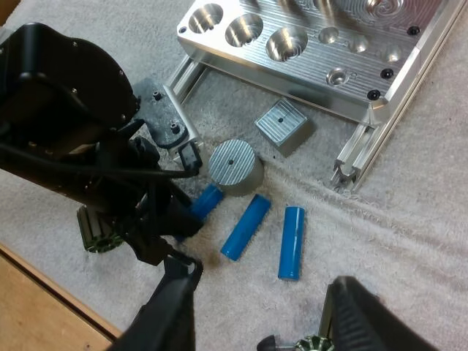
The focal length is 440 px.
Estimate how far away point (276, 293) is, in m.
0.393
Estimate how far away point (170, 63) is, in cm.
54.8
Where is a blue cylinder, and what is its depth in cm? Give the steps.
Position in the image: (293, 229)
Endpoints: (288, 279), (295, 207)
Size in pixels = √((295 − 288)² + (279 − 207)²) = 72 px
Actual size ≈ 6.4 cm
Depth = focal length × actual size ÷ size in pixels = 440 × 6.4 ÷ 72 = 39.1 cm
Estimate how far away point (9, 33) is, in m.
0.682
